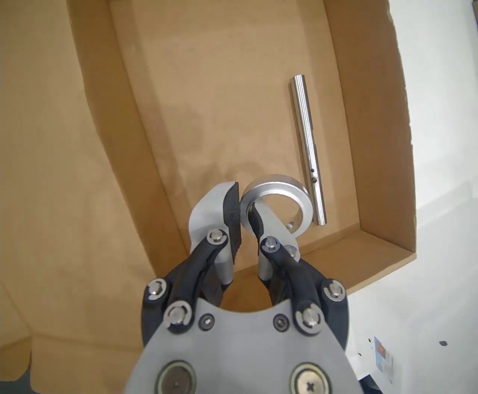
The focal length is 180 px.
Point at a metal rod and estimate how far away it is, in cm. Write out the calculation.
Location: (299, 89)
Endpoints: (296, 75), (320, 225)
Size in pixels = √((320 − 296)² + (225 − 75)²) = 152 px
True size ≈ 16.3 cm
Distance = focal length × true size / size in pixels = 180 × 16.3 / 152 = 19.3 cm
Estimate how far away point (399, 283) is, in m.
0.258
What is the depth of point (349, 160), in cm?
21.1
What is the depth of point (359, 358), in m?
0.259
